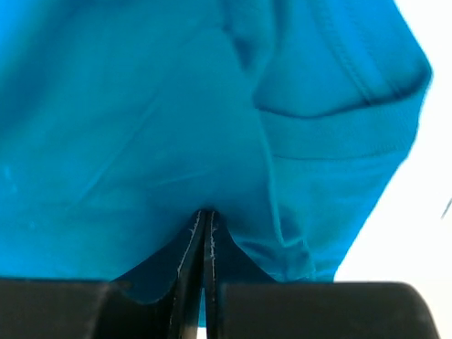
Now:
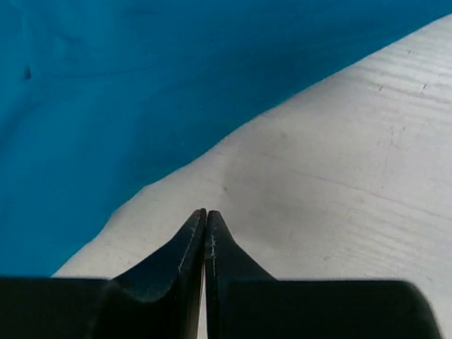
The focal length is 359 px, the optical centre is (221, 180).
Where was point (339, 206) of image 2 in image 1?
hidden
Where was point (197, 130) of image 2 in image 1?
out of view
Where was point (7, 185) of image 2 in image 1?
out of view
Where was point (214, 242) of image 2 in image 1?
on the gripper
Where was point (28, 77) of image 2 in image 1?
out of view
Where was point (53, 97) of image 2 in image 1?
out of view
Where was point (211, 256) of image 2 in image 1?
on the gripper
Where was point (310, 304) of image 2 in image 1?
on the gripper
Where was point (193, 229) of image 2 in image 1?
on the gripper
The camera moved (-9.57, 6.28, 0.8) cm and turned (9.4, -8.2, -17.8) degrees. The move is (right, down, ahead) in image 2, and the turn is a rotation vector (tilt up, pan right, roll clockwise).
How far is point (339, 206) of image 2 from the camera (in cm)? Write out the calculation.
Match in image 1: hidden, so can't triangulate
Depth by eye ≈ 16.0 cm
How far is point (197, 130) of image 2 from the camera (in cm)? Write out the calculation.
Match in image 1: out of view, so can't triangulate
Depth by eye ≈ 16.2 cm
